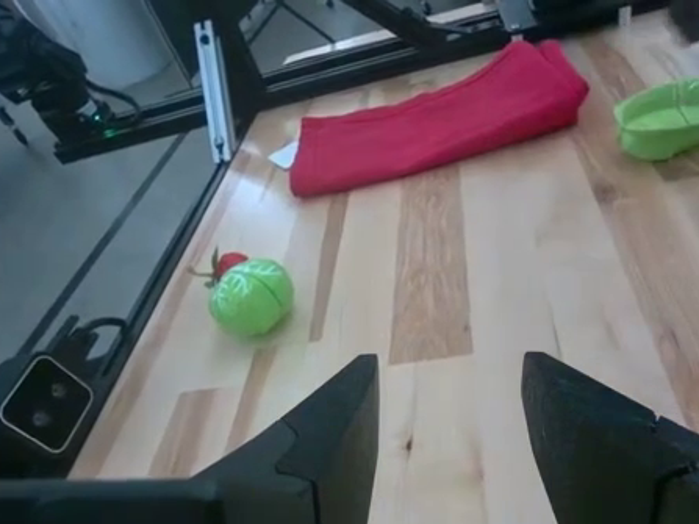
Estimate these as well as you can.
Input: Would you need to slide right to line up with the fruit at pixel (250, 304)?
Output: no
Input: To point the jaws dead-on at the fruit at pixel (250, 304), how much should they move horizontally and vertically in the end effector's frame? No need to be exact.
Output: left: 10cm and down: 6cm
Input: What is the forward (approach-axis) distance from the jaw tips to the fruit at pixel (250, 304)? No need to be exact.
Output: about 18cm
